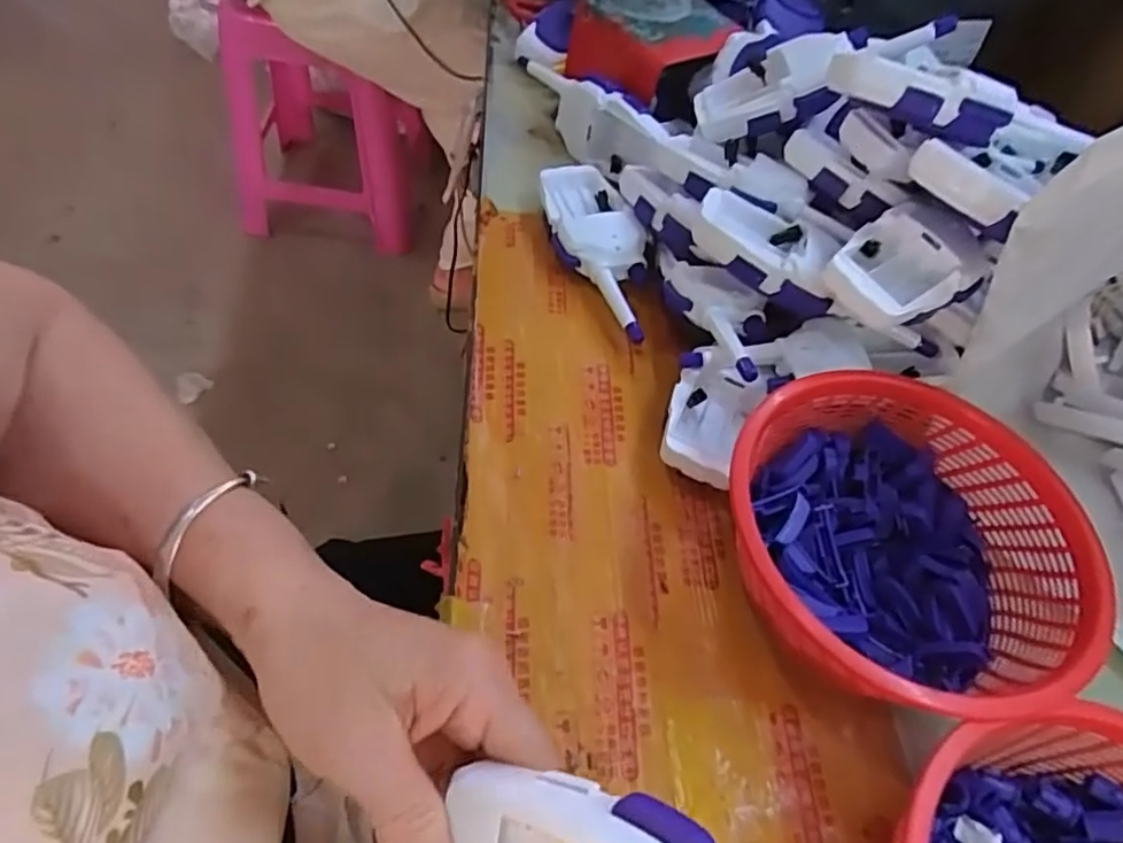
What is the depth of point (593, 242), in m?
0.495
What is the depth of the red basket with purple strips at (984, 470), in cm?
36.5
